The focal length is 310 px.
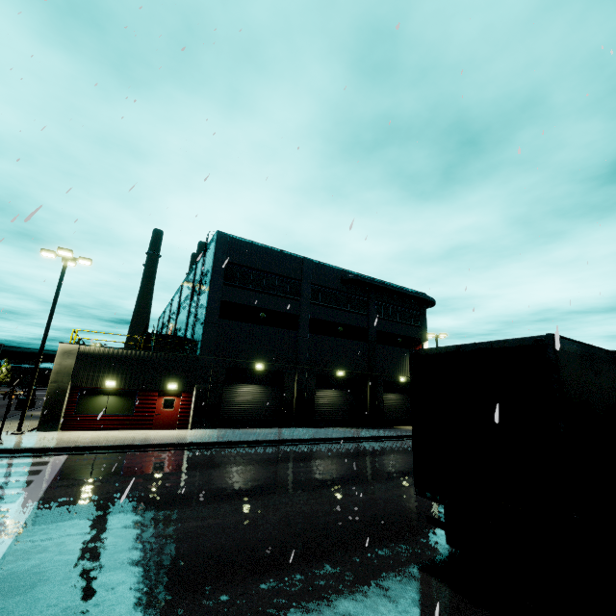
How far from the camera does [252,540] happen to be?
644cm

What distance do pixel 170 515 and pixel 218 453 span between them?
7676mm

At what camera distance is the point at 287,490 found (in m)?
9.84

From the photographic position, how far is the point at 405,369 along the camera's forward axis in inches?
1292

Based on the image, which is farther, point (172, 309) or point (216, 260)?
point (172, 309)

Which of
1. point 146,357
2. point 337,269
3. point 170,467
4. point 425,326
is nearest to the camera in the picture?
point 170,467

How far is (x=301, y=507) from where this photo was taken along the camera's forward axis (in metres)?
8.41

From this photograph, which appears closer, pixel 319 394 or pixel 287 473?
pixel 287 473

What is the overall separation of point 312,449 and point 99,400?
13232 mm

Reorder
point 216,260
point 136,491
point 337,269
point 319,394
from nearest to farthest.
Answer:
point 136,491 < point 216,260 < point 319,394 < point 337,269

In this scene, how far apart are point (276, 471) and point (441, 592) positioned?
8.11 meters

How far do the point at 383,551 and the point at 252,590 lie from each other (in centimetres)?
286

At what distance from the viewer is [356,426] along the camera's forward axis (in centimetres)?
2845

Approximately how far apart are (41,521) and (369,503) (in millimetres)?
8040

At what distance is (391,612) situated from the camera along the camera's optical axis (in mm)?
4488

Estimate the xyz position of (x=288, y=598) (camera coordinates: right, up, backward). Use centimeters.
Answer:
(-30, -442, -469)

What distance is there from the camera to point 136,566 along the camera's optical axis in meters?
5.31

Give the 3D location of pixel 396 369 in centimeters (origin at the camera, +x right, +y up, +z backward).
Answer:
(918, -637, -3209)

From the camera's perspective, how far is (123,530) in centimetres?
657

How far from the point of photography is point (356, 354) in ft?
97.6

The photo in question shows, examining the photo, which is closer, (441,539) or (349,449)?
(441,539)

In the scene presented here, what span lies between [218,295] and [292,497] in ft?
56.1

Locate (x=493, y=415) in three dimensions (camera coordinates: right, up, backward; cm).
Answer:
(479, -278, -797)
